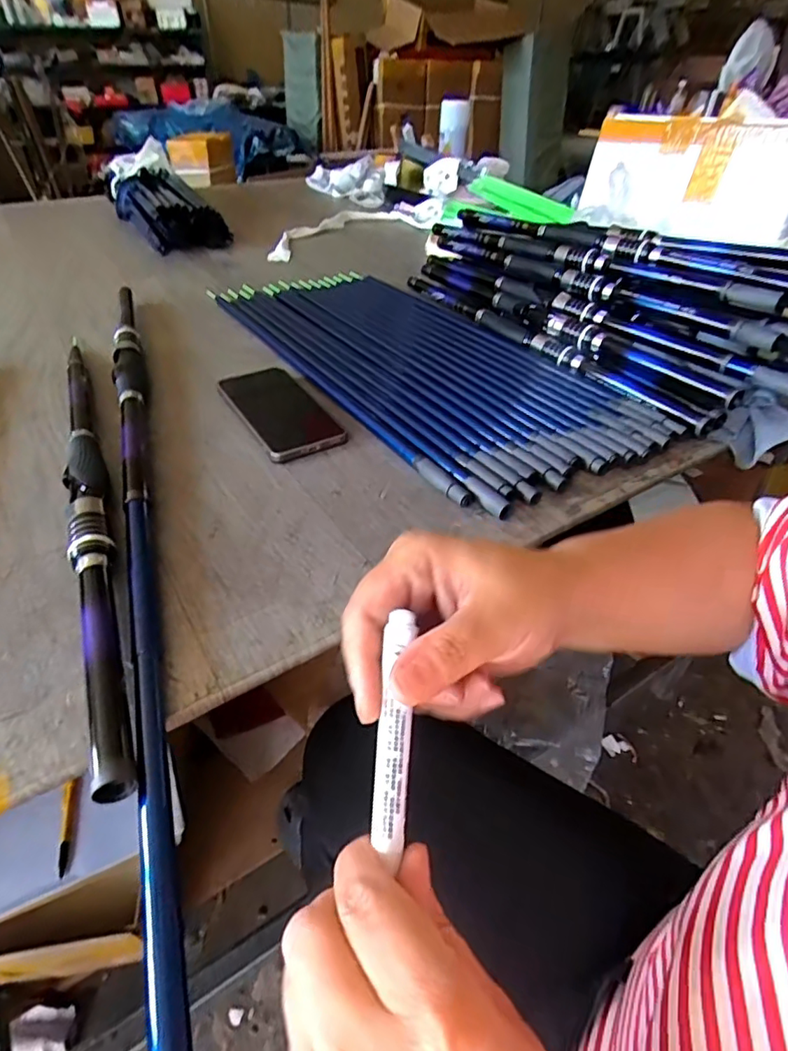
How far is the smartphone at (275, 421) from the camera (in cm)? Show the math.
Edge pixels: (218, 383), (347, 441)
Real size parallel to the image plane ≈ 14.1 cm
Size in the image = √((347 - 218)² + (441 - 383)²) = 141 px
Focal length ≈ 540 px
Distance = focal length · real size / size in the image = 540 · 14.1 / 141 = 54.0 cm
